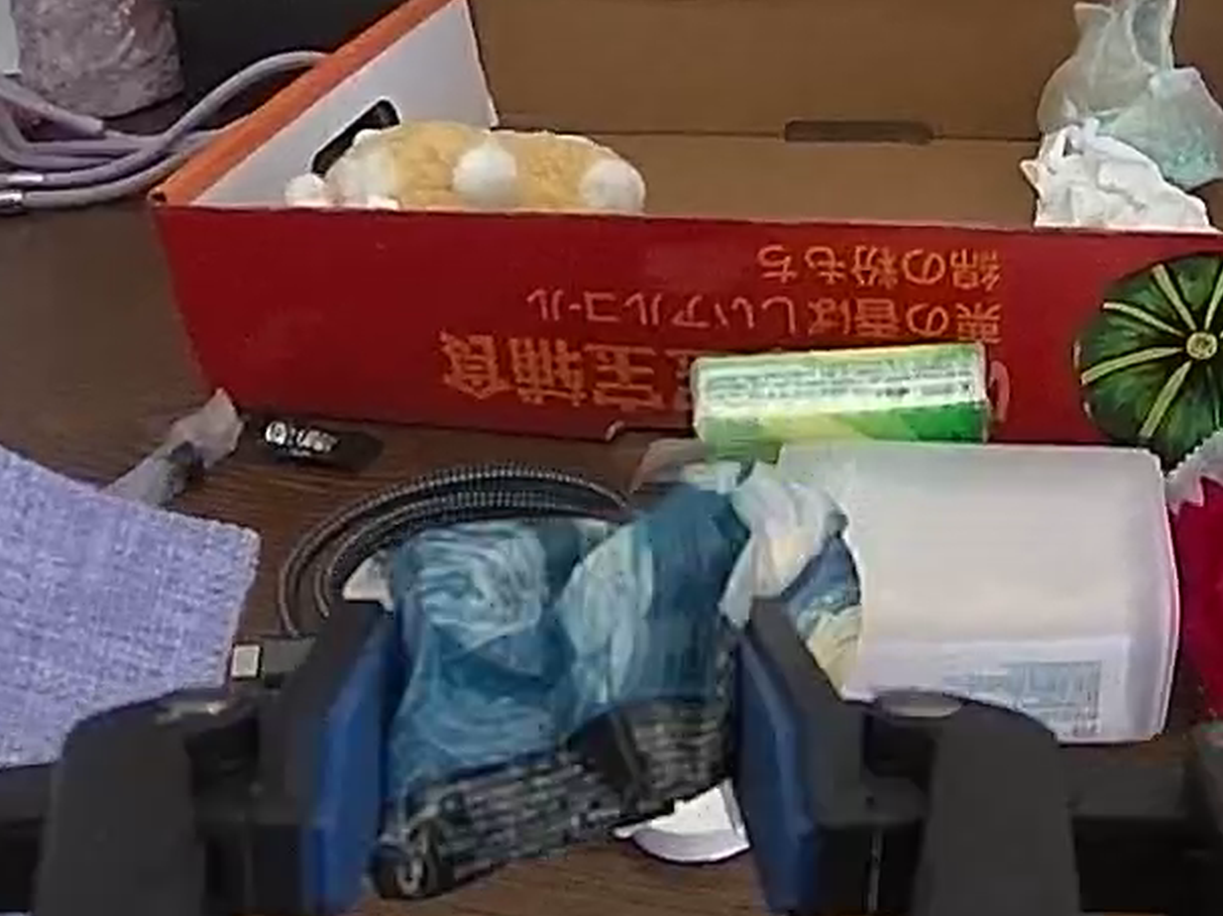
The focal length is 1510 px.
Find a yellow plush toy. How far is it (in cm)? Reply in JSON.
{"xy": [426, 162], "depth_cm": 41.0}
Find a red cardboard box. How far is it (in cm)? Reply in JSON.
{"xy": [830, 134], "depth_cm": 57.9}
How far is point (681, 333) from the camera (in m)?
0.39
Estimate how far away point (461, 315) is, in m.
0.41
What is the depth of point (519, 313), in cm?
40.0
